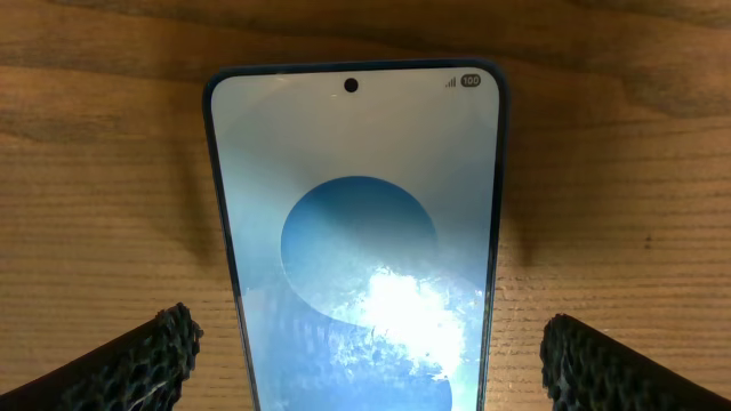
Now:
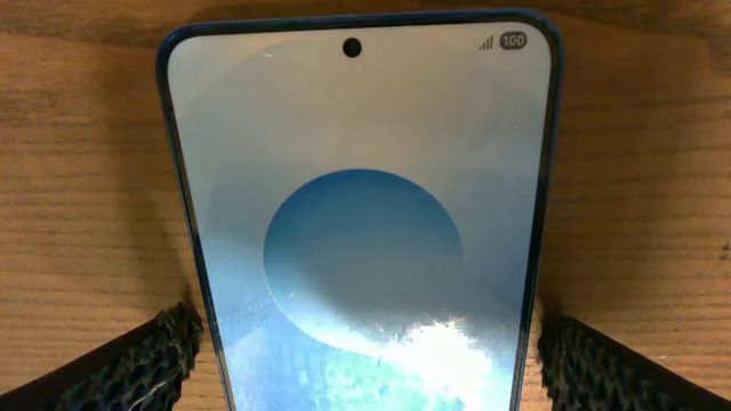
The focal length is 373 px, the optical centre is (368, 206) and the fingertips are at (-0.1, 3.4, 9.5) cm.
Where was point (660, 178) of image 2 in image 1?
[592, 184]
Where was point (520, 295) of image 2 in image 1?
[485, 276]
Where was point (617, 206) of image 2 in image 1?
[560, 205]
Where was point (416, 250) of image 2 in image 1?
[402, 240]
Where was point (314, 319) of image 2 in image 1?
[320, 296]
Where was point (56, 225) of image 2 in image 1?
[112, 221]
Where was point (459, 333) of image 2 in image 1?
[436, 308]
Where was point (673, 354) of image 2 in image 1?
[614, 327]
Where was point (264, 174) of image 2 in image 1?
[283, 179]
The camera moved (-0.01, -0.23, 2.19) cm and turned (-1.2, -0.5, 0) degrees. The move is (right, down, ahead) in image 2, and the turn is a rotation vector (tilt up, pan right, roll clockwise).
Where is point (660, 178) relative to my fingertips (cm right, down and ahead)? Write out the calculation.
Match in image 1: (592, 184)
Lens distortion: small
Without the rotation = (592, 184) rotated by (1.2, 0.5, 0) degrees = (597, 176)
Shift in x = 597 - 660 = -63 px
Pixels from centre = 597 - 368 = 229 px
Depth = (focal length × move right - pixels from centre × move ahead) / shift = (373 × (-0.01) - 229 × 2.19) / (-63) = (-3.73 - 501.51) / (-63) = -505.24 / (-63) = 8.0 cm
Right of the camera = (x - centre x) × depth / focal length = (660 - 368) × 8.0 / 373 = 6.3 cm
Down from the camera = (y - centre y) × depth / focal length = (178 - 206) × 8.0 / 373 = -0.6 cm
From the fingertips = (right, down, depth) - fingertips = (6.3, -0.6, 8.0) - (-0.1, 3.4, 9.5) = (6.4, -4.0, -1.5) cm
Would closing now pinch that exact spot? no
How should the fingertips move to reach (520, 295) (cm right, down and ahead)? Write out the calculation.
Match in image 1: (485, 276)
Lens distortion: small
Without the rotation = (485, 276) rotated by (1.2, 0.5, 0) degrees = (488, 268)
Shift in x = 488 - 520 = -32 px
Pixels from centre = 488 - 368 = 120 px
Depth = (focal length × move right - pixels from centre × move ahead) / shift = (373 × (-0.01) - 120 × 2.19) / (-32) = (-3.73 - 262.8) / (-32) = -266.53 / (-32) = 8.3 cm
Right of the camera = (x - centre x) × depth / focal length = (520 - 368) × 8.3 / 373 = 3.4 cm
Down from the camera = (y - centre y) × depth / focal length = (295 - 206) × 8.3 / 373 = 2.0 cm
From the fingertips = (right, down, depth) - fingertips = (3.4, 2.0, 8.3) - (-0.1, 3.4, 9.5) = (3.5, -1.4, -1.2) cm
Would closing now pinch that exact spot? maybe
